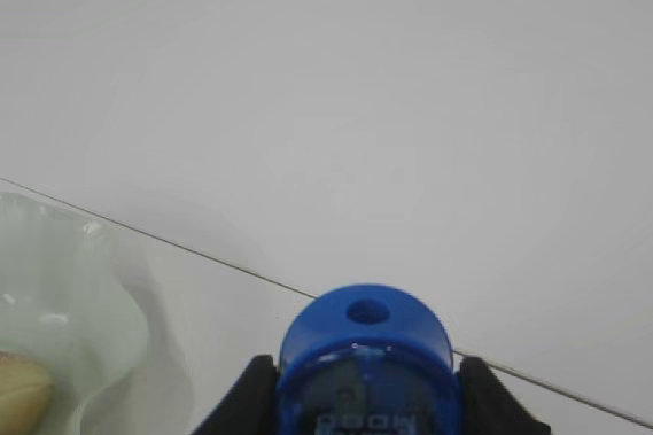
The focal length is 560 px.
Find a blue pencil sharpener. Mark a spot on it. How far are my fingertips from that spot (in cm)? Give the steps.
Where the fingertips would meet: at (364, 371), depth ~ 12.1 cm
Blue pencil sharpener: at (371, 393), depth ~ 10.2 cm
Ahead = object depth - fingertip depth = 10.2 - 12.1 = -1.9 cm
Right of the fingertips ~ 0.1 cm
Down from the fingertips ~ 0.0 cm
Straight-line distance = sqrt(ahead**2 + right**2 + down**2) = sqrt((-1.9)**2 + 0.1**2 + 0.0**2) = 1.9 cm
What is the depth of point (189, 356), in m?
0.308
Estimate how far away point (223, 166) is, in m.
0.403
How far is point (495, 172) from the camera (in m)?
0.389
